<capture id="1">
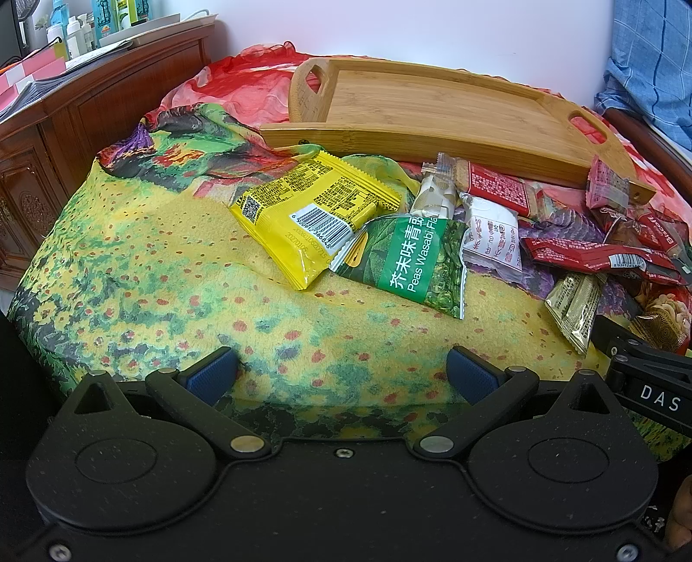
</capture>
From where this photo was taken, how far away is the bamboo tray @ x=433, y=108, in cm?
around 28.7 centimeters
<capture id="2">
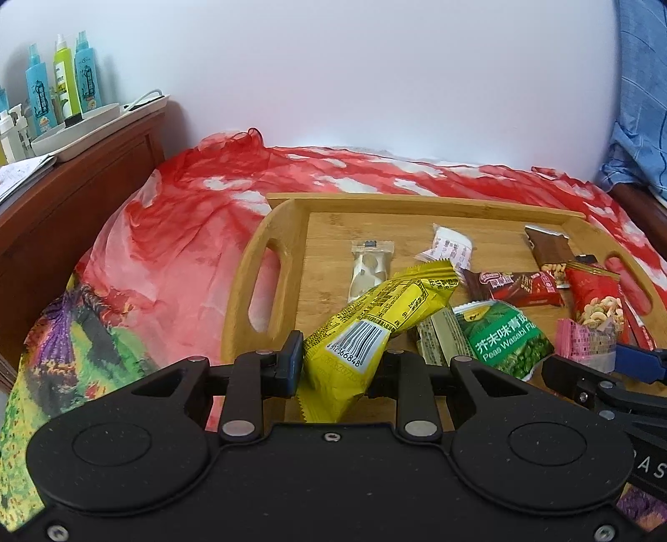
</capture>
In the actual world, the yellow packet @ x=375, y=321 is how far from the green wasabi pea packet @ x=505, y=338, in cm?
around 10.1 centimeters
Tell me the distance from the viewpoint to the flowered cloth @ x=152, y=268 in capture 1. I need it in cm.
around 16.7 centimeters
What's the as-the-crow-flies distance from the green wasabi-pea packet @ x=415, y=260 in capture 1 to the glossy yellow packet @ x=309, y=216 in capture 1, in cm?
around 6.2 centimeters
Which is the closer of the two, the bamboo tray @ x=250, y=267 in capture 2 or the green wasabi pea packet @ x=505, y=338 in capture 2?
the green wasabi pea packet
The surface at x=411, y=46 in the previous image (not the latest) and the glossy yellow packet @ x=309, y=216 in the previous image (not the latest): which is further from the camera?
the surface at x=411, y=46 in the previous image (not the latest)
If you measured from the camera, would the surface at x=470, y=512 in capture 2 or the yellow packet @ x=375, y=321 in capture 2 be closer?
the surface at x=470, y=512 in capture 2
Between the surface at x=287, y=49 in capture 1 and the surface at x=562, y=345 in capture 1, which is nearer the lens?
the surface at x=562, y=345 in capture 1
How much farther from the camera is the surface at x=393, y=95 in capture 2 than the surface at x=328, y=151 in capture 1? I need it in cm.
27.1 centimeters
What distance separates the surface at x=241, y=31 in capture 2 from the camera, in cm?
around 42.1 centimeters
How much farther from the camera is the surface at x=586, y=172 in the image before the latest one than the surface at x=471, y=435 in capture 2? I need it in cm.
15.1 centimeters
